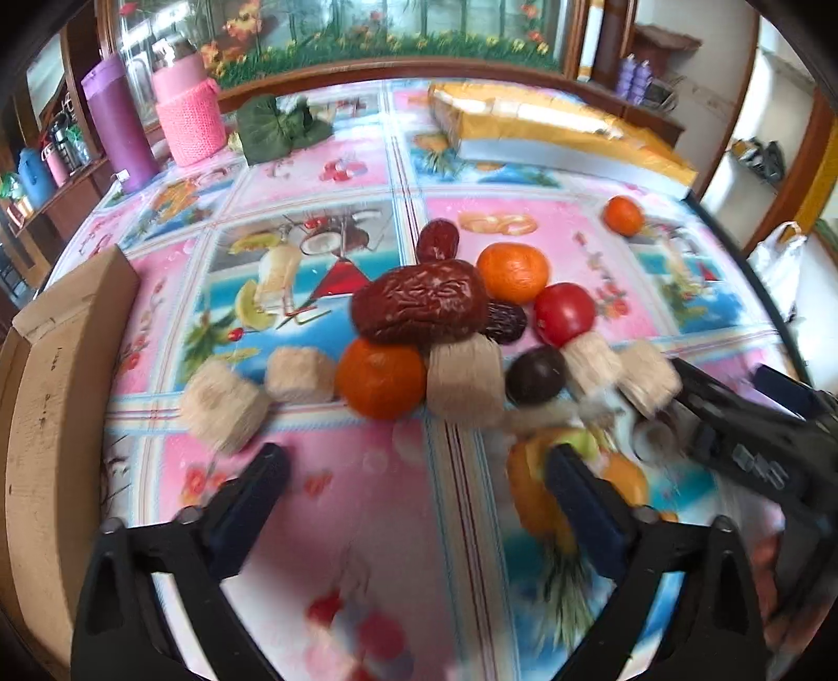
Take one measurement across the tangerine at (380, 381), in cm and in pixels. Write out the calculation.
Real span ~ 3.2 cm
Edge pixels: (336, 373), (425, 390)
Span in pixels = sqrt((425 - 336)**2 + (390 - 373)**2) = 91 px
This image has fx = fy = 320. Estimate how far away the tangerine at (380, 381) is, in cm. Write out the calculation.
Distance = focal length * real span / span in pixels = 320 * 3.2 / 91 = 11.3 cm
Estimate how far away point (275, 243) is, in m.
0.18
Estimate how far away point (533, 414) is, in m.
0.13
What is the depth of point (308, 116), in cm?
27.2
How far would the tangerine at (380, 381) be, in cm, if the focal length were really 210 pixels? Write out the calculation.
Distance = focal length * real span / span in pixels = 210 * 3.2 / 91 = 7.4 cm
